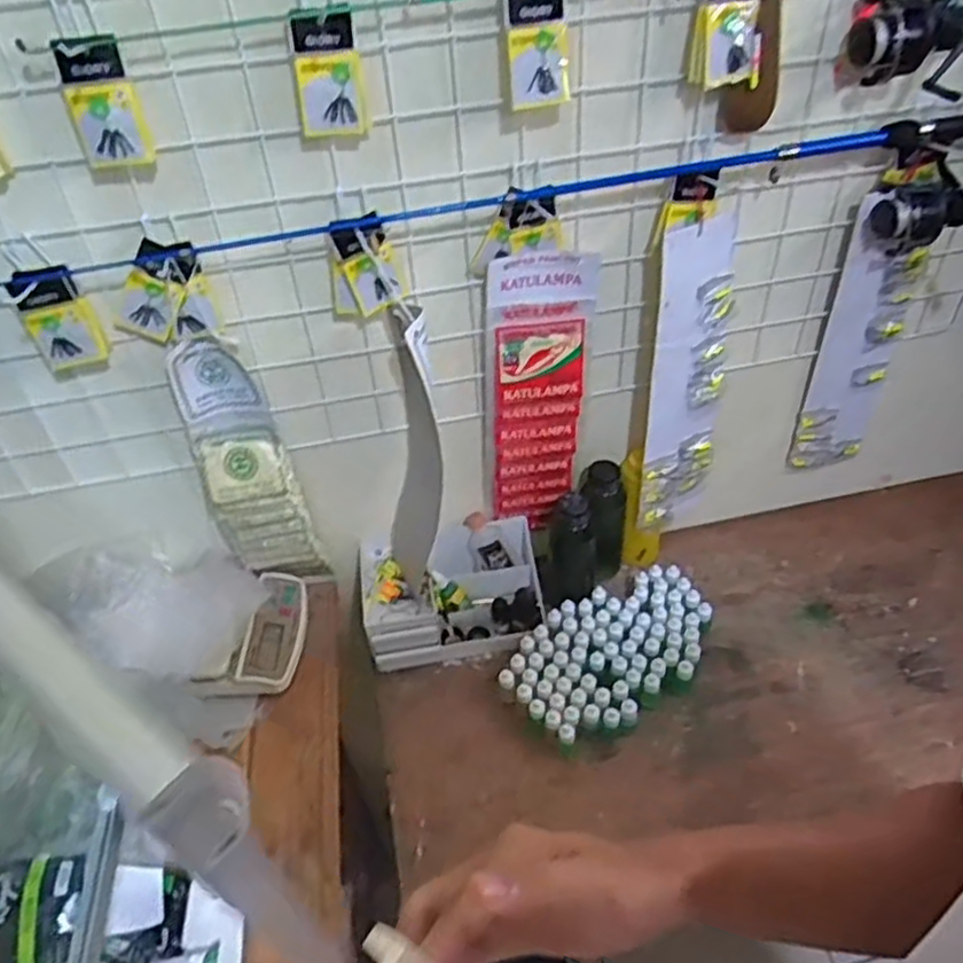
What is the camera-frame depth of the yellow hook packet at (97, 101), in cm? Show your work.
Edges: (79, 37), (126, 167)
True size across the view ≈ 11.1 cm
Apparent size = √((126 - 79)² + (167 - 37)²) = 138 px
Focal length ≈ 790 px
Distance = focal length × true size / apparent size = 790 × 11.1 / 138 = 63.5 cm
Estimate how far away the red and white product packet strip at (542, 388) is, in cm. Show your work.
Edges: (542, 251), (542, 525)
True size across the view ≈ 31.9 cm
Apparent size = 525 - 251 = 274 px
Distance = focal length × true size / apparent size = 790 × 31.9 / 274 = 92.0 cm
